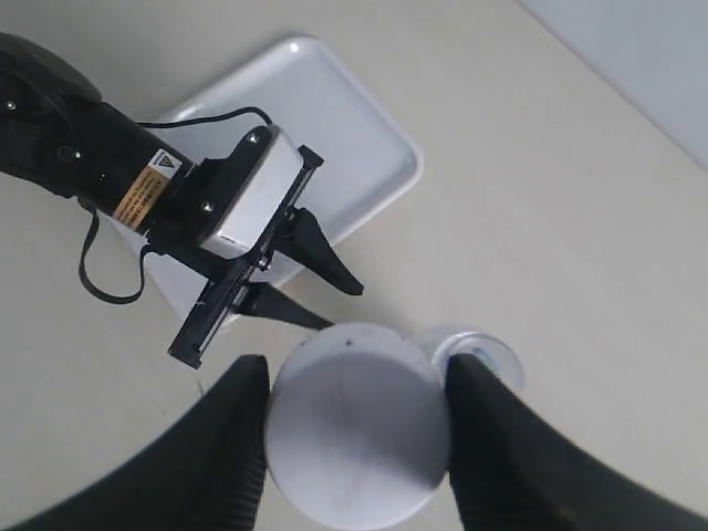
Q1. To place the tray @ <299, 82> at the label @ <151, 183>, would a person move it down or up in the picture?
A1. Down.

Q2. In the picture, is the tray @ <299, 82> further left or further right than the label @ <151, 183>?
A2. Right.

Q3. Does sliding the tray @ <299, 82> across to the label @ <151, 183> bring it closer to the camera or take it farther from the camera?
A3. Closer.

